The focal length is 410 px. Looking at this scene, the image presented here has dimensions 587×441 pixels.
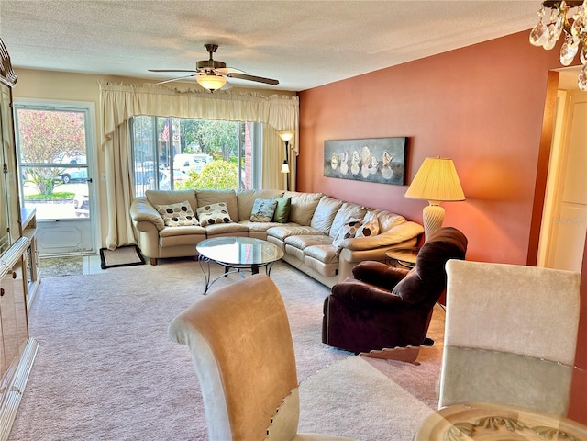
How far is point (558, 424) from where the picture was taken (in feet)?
4.85

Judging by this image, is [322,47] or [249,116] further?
[249,116]

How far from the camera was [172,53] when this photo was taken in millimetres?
4117

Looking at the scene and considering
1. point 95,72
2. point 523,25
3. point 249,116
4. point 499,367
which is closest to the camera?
point 499,367

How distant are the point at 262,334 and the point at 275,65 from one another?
3.75 m

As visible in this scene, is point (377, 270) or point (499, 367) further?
point (377, 270)

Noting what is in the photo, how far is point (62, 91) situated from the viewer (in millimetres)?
5250

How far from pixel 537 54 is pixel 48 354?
161 inches

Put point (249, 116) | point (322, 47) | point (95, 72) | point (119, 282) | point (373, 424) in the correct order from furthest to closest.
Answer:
1. point (249, 116)
2. point (95, 72)
3. point (119, 282)
4. point (322, 47)
5. point (373, 424)

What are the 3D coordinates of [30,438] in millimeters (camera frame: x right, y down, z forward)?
(-1298, 1076, 2033)

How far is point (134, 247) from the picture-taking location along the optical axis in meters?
5.81

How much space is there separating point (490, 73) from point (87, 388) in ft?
12.2

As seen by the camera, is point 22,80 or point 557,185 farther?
point 22,80

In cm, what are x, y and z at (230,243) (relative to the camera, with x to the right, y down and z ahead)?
(-67, 25, 441)

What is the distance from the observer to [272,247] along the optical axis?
14.0 ft

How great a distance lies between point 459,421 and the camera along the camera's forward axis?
1451 mm

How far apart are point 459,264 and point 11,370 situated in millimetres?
2525

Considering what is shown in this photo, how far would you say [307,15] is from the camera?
9.27ft

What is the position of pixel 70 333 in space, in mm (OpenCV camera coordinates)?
(-1729, 877, 3188)

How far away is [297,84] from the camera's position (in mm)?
5836

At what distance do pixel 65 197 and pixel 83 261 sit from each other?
3.13ft

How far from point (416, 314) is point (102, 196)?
4.60m

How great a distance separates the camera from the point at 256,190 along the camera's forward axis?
6.28 metres
